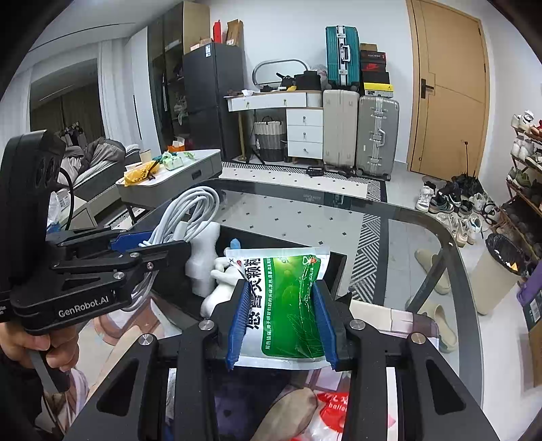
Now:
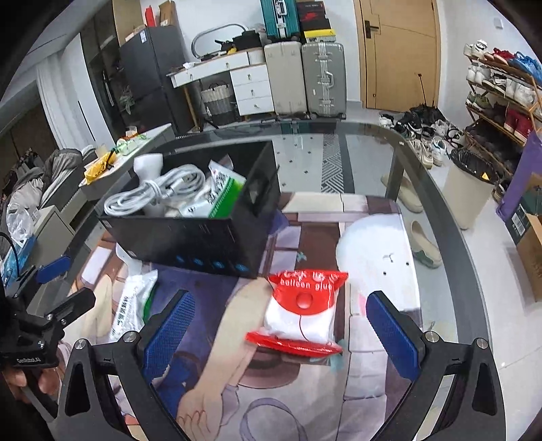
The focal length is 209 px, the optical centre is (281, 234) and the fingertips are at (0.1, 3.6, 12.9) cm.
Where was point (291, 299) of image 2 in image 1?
[335, 420]
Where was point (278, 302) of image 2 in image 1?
[324, 421]
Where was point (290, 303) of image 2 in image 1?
[334, 423]
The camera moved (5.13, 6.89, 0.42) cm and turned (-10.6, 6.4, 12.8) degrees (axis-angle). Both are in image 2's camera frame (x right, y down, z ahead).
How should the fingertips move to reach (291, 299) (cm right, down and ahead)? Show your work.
In image 1: (335, 420)
Lens distortion: too large to triangulate
Estimated depth ≈ 13.9 cm
Right of the camera = (x - centre x) × depth / focal length = (291 - 281) × 13.9 / 209 = 0.7 cm
Down from the camera = (y - centre y) × depth / focal length = (299 - 234) × 13.9 / 209 = 4.3 cm
From the fingertips = (right, down, depth) - fingertips = (0.7, 4.3, 13.9) - (0.1, 3.6, 12.9) = (0.6, 0.7, 1.0) cm
Between the fingers? maybe
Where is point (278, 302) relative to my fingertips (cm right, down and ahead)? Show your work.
In image 1: (324, 421)
Lens distortion: too large to triangulate
Estimated depth ≈ 13.9 cm
Right of the camera ≈ -0.2 cm
Down from the camera ≈ 4.7 cm
From the fingertips = (right, down, depth) - fingertips = (-0.2, 4.7, 13.9) - (0.1, 3.6, 12.9) = (-0.3, 1.1, 1.0) cm
Between the fingers? maybe
